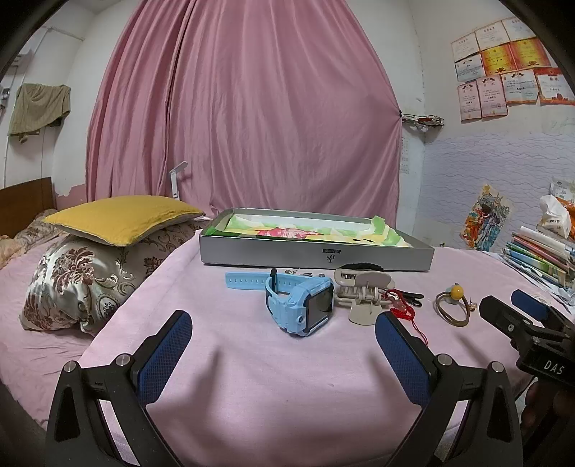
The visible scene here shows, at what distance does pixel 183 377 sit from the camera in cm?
11.1

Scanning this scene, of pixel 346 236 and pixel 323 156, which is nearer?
pixel 346 236

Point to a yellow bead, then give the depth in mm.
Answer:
[452,305], 210 mm

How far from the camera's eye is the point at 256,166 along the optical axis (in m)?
1.348

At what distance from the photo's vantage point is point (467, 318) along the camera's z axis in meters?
0.179

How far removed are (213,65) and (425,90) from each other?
62.47 inches

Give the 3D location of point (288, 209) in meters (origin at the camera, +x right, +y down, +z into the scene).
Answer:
(0.029, -0.269, 1.439)

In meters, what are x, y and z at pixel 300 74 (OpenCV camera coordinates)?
(0.109, -1.157, 1.110)

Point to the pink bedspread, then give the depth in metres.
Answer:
(287,376), 0.125 metres

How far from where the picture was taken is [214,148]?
1.285 meters

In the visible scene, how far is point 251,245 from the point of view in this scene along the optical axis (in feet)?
0.857

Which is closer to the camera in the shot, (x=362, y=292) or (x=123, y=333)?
(x=123, y=333)

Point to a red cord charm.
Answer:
[401,308]

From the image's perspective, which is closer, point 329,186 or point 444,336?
point 444,336

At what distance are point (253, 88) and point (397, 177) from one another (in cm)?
115.3

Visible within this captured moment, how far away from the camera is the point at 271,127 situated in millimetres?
1244

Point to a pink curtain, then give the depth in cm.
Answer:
(244, 119), 123.1 cm

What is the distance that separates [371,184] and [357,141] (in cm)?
31.0

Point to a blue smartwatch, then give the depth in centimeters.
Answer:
[299,303], 15.1 centimeters

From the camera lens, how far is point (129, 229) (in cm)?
43.5

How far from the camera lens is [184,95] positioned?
1143 millimetres

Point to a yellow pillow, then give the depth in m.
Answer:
(119,217), 0.462 m

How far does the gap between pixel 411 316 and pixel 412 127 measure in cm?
167.5
